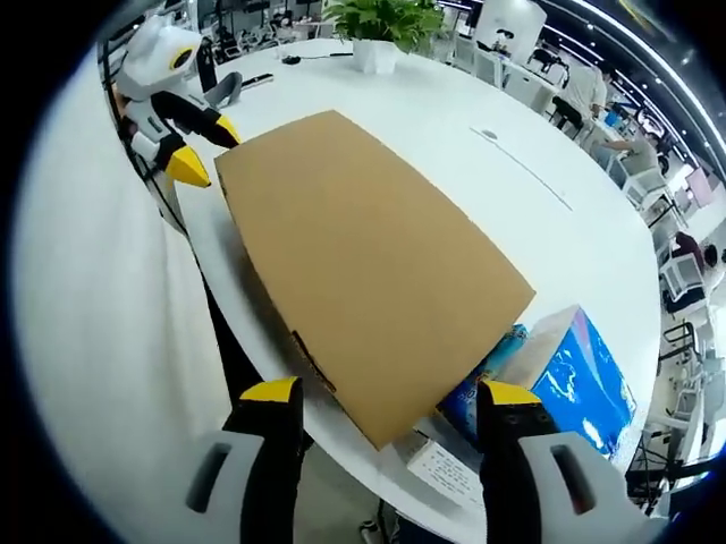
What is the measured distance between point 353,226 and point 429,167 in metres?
0.207

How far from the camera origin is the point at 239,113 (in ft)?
1.039

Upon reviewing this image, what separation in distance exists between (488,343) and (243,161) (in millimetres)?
241

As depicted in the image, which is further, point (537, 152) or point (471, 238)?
point (537, 152)

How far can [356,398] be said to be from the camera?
0.112 metres

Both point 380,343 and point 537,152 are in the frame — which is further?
point 537,152

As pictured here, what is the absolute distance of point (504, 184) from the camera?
0.316 m

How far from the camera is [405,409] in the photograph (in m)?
0.112

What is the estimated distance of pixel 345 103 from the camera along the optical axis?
35.2 cm

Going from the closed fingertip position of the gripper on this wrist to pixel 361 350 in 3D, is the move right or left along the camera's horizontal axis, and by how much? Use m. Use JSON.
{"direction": "left", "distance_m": 0.022}

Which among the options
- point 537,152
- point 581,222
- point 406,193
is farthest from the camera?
point 537,152

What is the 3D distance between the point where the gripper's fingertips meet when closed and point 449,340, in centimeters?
3.3

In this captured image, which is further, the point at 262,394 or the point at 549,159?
the point at 549,159

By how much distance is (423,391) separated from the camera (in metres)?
0.117

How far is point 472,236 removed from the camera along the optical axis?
0.155m

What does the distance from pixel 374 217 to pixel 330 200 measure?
3.4 centimetres

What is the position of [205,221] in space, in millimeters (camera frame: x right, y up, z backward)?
(-207, 66, -221)

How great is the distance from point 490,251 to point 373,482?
0.687 ft

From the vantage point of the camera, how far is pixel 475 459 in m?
0.161

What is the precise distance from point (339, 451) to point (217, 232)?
0.252m

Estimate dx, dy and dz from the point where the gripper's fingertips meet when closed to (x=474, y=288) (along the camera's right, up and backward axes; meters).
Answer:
(0.047, 0.048, -0.013)

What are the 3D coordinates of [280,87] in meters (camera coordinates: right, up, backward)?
(-0.224, 0.420, -0.370)

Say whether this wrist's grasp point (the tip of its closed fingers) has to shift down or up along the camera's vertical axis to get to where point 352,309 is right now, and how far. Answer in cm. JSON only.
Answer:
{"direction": "up", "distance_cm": 3.7}

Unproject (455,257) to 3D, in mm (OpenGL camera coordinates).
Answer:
(47, 12, -148)

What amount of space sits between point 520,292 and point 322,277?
0.127 metres

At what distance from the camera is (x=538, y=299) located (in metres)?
0.242

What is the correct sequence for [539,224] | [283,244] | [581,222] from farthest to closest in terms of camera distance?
[581,222] → [539,224] → [283,244]
